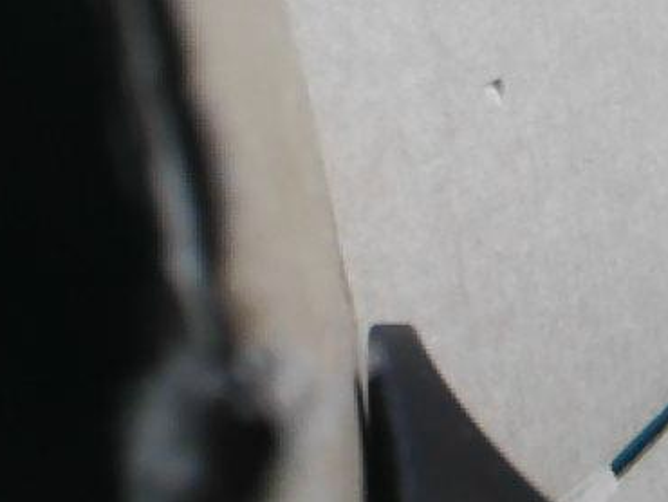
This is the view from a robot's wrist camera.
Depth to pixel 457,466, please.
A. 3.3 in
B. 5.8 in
A.
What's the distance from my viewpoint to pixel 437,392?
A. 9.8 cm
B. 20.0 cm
A.
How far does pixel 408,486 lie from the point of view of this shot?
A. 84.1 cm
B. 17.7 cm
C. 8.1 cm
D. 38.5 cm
C.
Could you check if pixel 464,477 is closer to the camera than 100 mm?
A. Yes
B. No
A.
